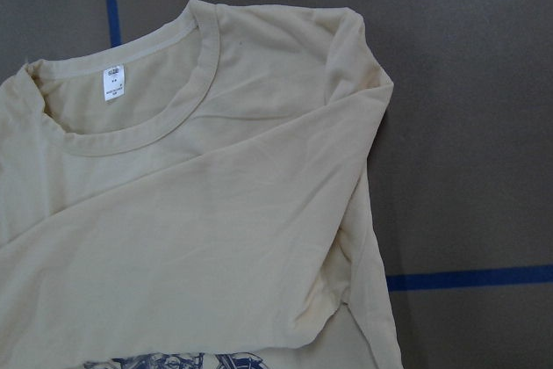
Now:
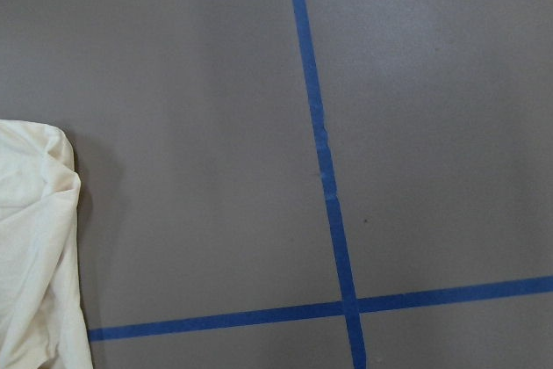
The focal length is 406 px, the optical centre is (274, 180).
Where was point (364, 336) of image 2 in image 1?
out of view
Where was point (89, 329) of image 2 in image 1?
[385, 276]
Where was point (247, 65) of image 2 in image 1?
out of view
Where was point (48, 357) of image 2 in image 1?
[335, 307]
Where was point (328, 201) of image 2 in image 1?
out of view
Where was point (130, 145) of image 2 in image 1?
[445, 32]
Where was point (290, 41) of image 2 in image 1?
out of view
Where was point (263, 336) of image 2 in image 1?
out of view
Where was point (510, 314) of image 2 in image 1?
out of view
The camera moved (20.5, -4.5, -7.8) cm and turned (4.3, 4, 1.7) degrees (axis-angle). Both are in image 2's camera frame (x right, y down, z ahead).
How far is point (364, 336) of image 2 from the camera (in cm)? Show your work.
Same point in image 1: out of view, so can't triangulate
Depth by eye ≈ 28.1 cm
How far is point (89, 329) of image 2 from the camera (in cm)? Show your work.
Same point in image 1: (385, 276)
Lens distortion: small
Corrected for the turn = (385, 276) rotated by (-4.3, -4, -1.7) degrees = (360, 304)
Disparity in x = 360 - 89 = 271 px
Pixels from centre = 360 - 274 = 86 px
Depth = (focal length * move right - pixels from centre * move ahead) / disparity = (406 * 20.5 - 86 * (-7.8)) / 271 = (8323 - (-670.8)) / 271 = 8993.8 / 271 = 33.2 cm
